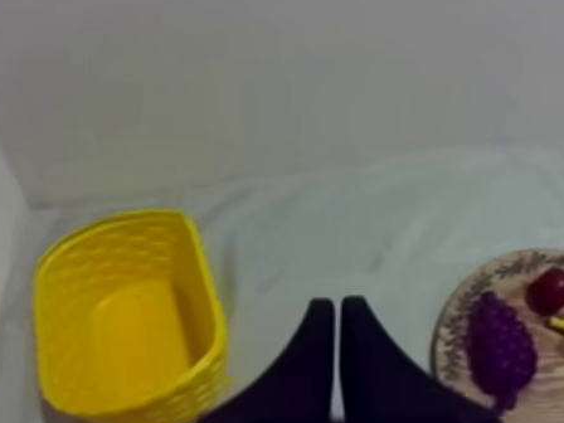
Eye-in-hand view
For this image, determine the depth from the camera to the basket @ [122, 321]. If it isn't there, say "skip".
Approximately 56.8 centimeters.
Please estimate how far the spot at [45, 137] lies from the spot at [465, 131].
64.2 centimeters
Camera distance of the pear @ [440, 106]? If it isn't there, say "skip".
skip
